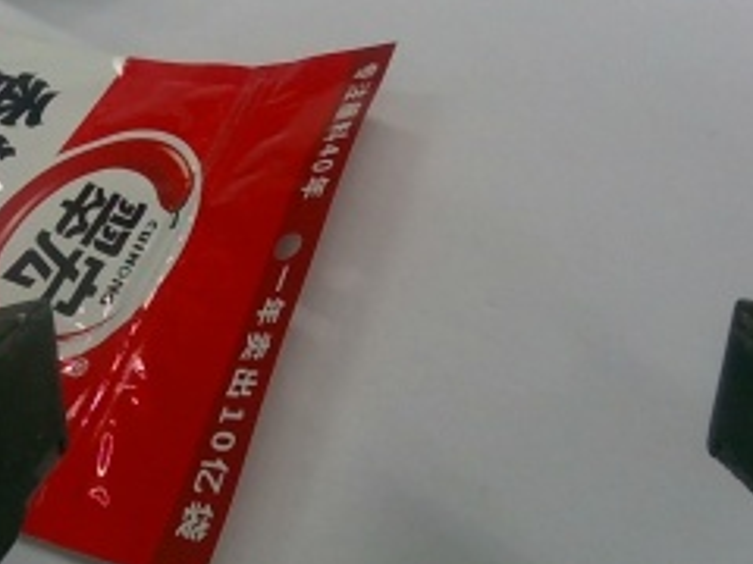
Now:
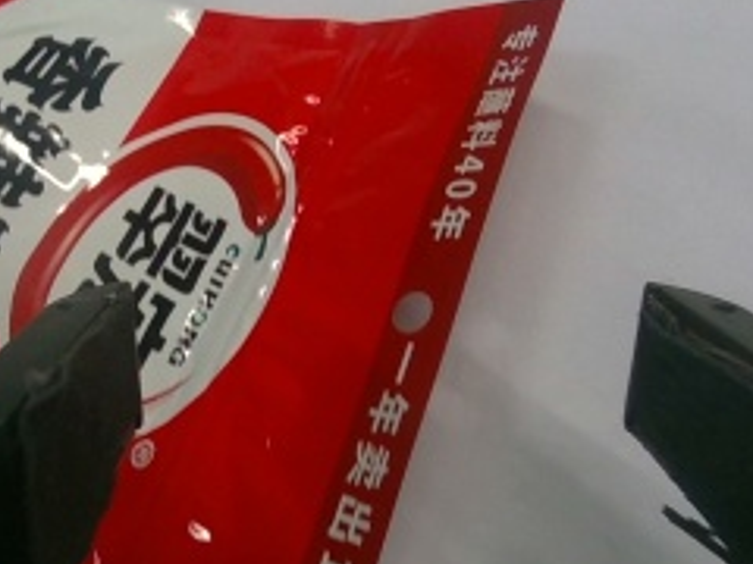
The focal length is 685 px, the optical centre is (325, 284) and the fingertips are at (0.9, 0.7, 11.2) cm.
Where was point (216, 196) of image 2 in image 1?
[138, 188]
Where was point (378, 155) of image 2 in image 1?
[263, 152]
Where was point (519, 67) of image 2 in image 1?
[364, 89]
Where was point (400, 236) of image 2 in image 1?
[278, 206]
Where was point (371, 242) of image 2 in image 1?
[258, 208]
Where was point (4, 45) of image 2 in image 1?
out of view
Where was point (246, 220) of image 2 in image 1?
[162, 203]
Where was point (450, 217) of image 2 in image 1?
[314, 184]
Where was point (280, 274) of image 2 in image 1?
[187, 240]
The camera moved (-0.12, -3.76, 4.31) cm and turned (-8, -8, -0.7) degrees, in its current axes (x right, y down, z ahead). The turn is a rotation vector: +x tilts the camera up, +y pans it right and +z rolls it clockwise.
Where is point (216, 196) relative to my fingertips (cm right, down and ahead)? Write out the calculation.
In image 1: (138, 188)
Lens distortion: small
With the camera's turn undone = (138, 188) rotated by (8, 8, 0.7) degrees = (236, 90)
Shift in y = 90 - 196 = -106 px
Pixels from centre = 90 - 284 = -194 px
Depth = (focal length × move down - pixels from centre × move ahead) / shift = (685 × (-3.76) - (-194) × 4.31) / (-106) = (-2575.6 - (-836.14)) / (-106) = -1739.46 / (-106) = 16.4 cm
Right of the camera = (x - centre x) × depth / focal length = (216 - 325) × 16.4 / 685 = -2.6 cm
Down from the camera = (y - centre y) × depth / focal length = (196 - 284) × 16.4 / 685 = -2.1 cm
From the fingertips = (right, down, depth) - fingertips = (-2.6, -2.1, 16.4) - (0.9, 0.7, 11.2) = (-3.5, -2.8, 5.2) cm
Between the fingers? no
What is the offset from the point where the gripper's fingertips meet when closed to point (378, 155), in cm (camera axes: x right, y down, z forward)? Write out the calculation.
In image 1: (263, 152)
Lens distortion: small
With the camera's turn undone = (263, 152) rotated by (8, 8, 0.7) degrees = (361, 50)
Shift in y = 50 - 155 = -105 px
Pixels from centre = 50 - 284 = -234 px
Depth = (focal length × move down - pixels from centre × move ahead) / shift = (685 × (-3.76) - (-234) × 4.31) / (-105) = (-2575.6 - (-1008.54)) / (-105) = -1567.06 / (-105) = 14.9 cm
Right of the camera = (x - centre x) × depth / focal length = (378 - 325) × 14.9 / 685 = 1.2 cm
Down from the camera = (y - centre y) × depth / focal length = (155 - 284) × 14.9 / 685 = -2.8 cm
From the fingertips = (right, down, depth) - fingertips = (1.2, -2.8, 14.9) - (0.9, 0.7, 11.2) = (0.3, -3.5, 3.7) cm
Between the fingers? no
